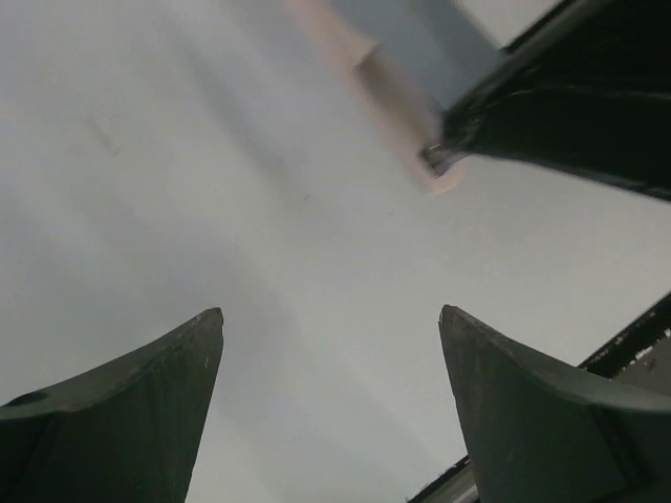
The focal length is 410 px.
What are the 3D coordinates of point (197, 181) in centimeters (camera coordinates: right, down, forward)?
(-8.6, -4.5, 25.0)

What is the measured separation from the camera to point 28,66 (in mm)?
230

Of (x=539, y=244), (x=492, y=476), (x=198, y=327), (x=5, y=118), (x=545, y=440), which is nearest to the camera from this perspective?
(x=545, y=440)

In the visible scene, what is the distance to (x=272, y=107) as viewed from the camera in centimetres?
25.1

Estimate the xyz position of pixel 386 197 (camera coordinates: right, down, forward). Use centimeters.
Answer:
(3.1, -3.7, 26.7)

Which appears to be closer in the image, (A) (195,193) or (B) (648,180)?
(B) (648,180)

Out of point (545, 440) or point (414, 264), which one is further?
point (414, 264)

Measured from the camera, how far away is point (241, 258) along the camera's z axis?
25.8 centimetres

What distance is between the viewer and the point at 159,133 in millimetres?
244

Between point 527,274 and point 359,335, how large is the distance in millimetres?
127

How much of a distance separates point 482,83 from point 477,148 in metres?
0.019

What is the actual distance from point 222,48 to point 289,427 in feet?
0.801

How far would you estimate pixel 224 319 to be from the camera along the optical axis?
0.855 ft

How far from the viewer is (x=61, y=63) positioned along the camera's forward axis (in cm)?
23.2

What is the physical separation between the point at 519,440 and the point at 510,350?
0.069 ft

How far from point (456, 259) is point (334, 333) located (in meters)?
0.096

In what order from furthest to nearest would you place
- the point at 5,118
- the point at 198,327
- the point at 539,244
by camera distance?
the point at 539,244
the point at 5,118
the point at 198,327

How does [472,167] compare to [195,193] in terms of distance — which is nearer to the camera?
[195,193]

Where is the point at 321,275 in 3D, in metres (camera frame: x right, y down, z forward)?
(-0.012, 0.013, 0.267)

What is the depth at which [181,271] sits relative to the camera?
25.4 cm

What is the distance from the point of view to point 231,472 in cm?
27.2

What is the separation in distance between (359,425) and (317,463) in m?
0.039

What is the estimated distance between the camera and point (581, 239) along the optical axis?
291 millimetres
